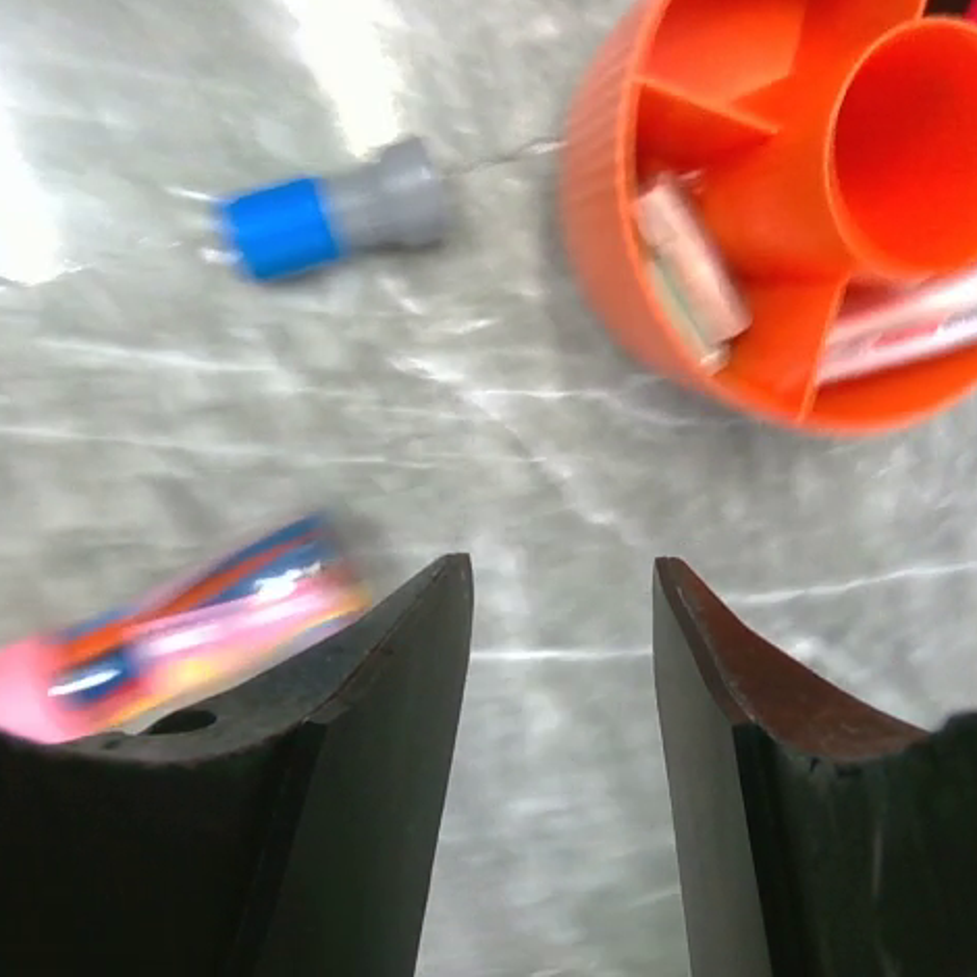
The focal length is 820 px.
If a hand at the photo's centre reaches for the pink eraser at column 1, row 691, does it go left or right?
left
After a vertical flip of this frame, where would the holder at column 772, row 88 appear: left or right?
right
